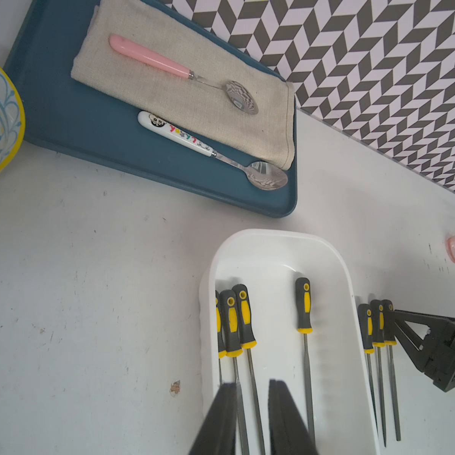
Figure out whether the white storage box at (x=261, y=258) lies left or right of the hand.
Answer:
right
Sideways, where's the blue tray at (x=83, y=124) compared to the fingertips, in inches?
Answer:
left by 6.2 in
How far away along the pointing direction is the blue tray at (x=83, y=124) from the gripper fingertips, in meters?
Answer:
0.226 m
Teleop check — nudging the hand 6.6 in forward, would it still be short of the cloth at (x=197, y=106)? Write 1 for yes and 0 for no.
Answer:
1
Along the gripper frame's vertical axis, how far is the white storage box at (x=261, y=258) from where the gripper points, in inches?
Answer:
down by 3.0 in
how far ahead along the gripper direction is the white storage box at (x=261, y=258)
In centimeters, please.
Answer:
21.2 cm
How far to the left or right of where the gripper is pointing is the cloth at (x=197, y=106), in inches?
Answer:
left by 1.8 in
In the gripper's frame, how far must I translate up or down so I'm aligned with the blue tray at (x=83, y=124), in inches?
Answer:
up by 2.7 in
